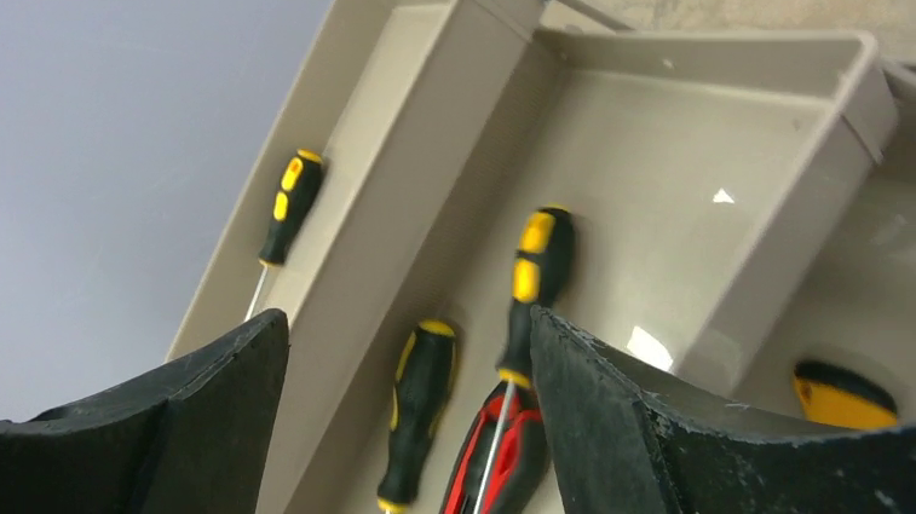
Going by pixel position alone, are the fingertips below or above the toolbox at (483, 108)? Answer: The fingertips appear below the toolbox at (483, 108) in the picture.
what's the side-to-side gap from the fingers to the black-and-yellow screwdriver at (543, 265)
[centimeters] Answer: With respect to the gripper tips, the lateral displacement of the black-and-yellow screwdriver at (543, 265) is 6.3 cm to the right.
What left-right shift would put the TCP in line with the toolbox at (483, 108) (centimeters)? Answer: Measured left/right from the fingertips, the toolbox at (483, 108) sits 3.5 cm to the right.
